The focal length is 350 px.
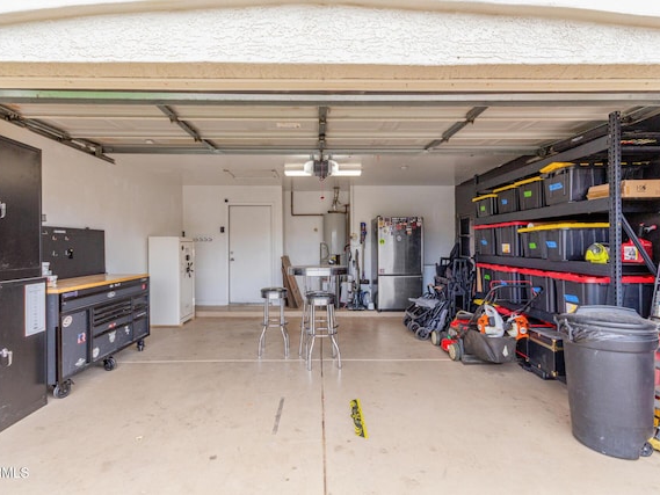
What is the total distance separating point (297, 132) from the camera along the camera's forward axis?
341cm

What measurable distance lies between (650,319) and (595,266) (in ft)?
1.80

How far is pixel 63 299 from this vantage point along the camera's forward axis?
287 cm

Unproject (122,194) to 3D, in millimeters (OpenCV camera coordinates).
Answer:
(-2995, -769, 4914)

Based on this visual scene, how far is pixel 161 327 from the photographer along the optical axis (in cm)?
543

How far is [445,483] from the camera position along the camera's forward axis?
1918mm

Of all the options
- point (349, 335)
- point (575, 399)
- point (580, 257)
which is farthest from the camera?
point (349, 335)

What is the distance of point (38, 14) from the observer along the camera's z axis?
1.48 metres

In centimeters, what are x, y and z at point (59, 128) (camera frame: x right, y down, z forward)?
(-255, -113, 319)

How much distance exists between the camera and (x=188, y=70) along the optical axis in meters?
1.63

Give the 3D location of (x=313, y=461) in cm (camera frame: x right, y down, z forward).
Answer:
(-10, 128, 207)

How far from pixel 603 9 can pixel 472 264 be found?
4.37m

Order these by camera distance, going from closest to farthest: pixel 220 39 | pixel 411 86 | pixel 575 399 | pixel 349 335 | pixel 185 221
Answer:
pixel 220 39, pixel 411 86, pixel 575 399, pixel 349 335, pixel 185 221

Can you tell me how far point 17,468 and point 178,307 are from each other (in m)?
3.57

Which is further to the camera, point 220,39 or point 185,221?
point 185,221

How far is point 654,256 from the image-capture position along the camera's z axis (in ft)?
9.54

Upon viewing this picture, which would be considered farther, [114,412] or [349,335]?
[349,335]

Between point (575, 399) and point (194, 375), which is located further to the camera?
point (194, 375)

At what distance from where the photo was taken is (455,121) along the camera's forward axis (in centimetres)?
310

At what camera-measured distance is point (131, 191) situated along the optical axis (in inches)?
203

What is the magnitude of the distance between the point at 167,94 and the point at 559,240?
3393mm

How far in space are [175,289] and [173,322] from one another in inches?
21.2

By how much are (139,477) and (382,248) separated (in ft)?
17.4
